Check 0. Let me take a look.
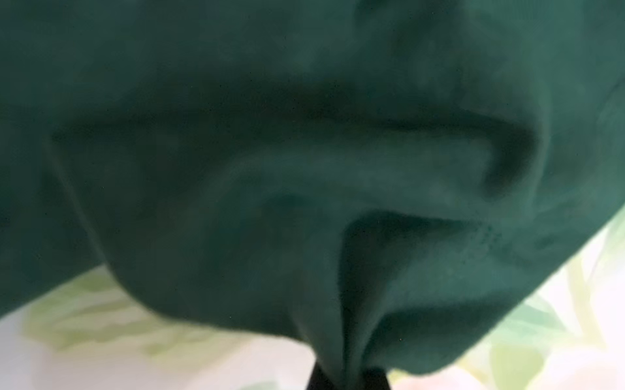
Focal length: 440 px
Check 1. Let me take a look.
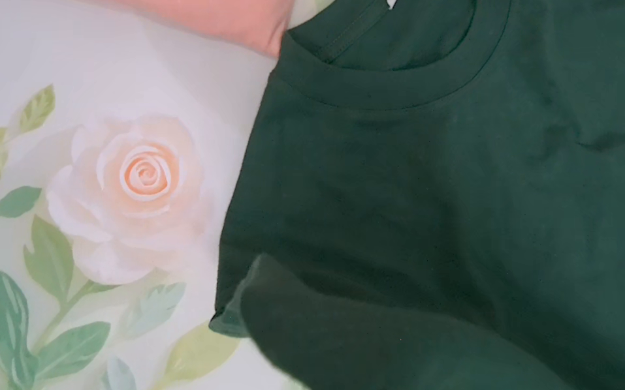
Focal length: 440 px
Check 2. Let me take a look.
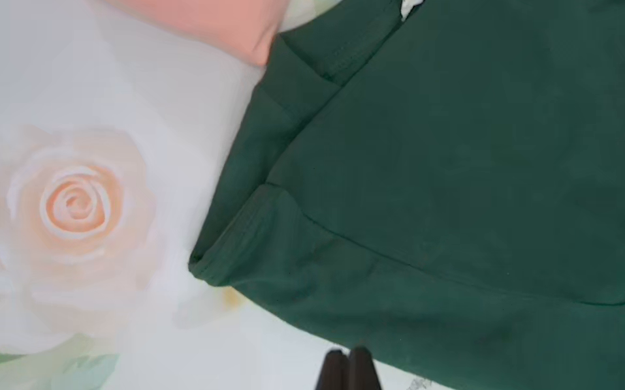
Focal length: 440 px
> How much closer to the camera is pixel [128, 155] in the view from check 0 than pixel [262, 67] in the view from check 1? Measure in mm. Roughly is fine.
185
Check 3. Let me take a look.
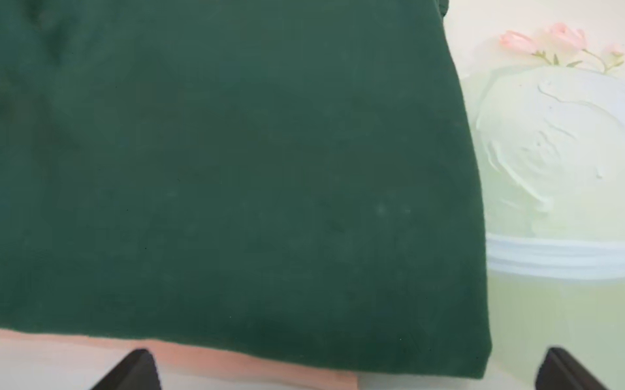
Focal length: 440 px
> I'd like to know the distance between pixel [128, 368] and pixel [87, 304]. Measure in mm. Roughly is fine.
85
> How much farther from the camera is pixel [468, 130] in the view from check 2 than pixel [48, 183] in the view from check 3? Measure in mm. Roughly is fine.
46
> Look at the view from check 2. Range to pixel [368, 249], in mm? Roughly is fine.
222
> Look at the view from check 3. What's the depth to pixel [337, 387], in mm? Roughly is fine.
174
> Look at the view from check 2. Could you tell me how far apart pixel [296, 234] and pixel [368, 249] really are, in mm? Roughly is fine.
37
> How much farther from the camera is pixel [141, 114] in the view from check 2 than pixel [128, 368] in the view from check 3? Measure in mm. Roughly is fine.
126
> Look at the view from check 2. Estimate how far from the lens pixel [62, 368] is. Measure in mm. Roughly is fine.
211
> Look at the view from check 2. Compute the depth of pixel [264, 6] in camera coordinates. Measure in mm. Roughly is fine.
213
